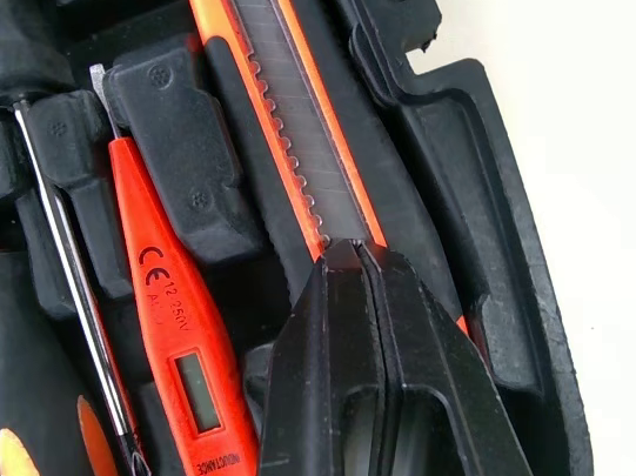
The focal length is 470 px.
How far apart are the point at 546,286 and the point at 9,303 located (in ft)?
0.38

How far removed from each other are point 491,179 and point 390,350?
0.05 m

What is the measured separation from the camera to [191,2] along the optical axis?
0.11m

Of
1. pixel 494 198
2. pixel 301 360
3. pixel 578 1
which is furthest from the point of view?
pixel 578 1

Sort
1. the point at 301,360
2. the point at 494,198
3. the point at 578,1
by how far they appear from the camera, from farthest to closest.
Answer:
1. the point at 578,1
2. the point at 494,198
3. the point at 301,360

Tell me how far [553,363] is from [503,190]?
0.113ft

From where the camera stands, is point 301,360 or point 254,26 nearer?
point 301,360

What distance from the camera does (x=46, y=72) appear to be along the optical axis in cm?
10.6

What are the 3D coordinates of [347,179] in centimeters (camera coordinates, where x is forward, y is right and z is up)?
(10.1, 0.6, 1.3)

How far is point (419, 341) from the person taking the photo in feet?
0.21

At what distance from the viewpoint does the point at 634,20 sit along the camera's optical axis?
0.378 ft

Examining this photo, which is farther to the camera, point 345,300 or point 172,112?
point 172,112

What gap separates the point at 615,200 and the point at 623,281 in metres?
0.02

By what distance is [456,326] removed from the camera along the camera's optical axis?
0.07m

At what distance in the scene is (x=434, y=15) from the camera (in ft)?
0.30

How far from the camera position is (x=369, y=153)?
0.10m

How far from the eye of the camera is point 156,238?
0.10 meters

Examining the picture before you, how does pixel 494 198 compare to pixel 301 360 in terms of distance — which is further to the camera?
pixel 494 198

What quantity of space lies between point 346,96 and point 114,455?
10.0 cm

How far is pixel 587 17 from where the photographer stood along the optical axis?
116mm

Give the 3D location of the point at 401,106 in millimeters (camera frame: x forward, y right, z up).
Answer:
(97, 17, 28)

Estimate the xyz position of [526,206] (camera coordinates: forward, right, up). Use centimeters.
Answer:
(9.0, 4.0, 0.6)

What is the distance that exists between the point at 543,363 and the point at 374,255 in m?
0.04
